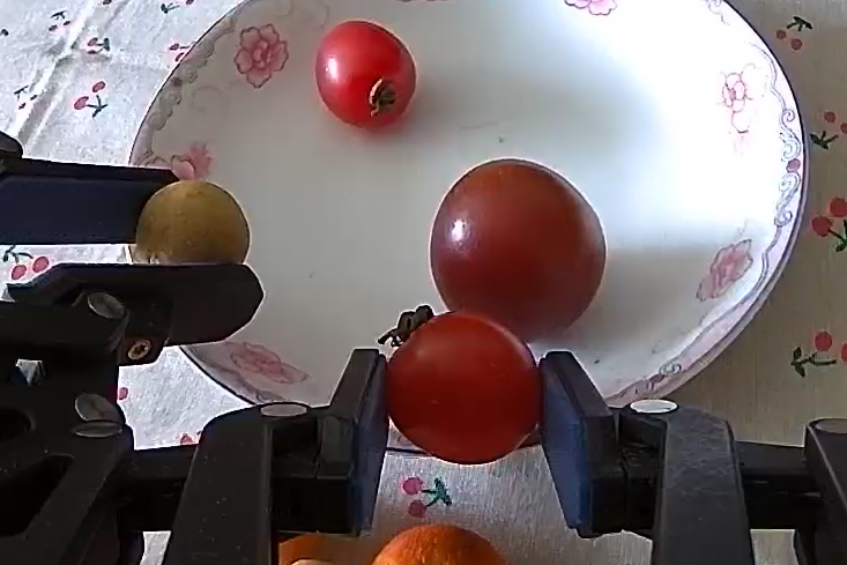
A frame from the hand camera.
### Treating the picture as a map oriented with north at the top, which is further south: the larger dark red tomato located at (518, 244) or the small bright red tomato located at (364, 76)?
the larger dark red tomato

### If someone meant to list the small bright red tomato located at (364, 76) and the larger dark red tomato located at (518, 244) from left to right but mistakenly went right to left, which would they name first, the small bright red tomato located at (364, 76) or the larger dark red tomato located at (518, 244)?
the larger dark red tomato

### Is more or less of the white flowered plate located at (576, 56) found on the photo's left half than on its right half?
less

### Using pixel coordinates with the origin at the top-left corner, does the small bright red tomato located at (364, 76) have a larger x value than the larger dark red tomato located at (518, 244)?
no

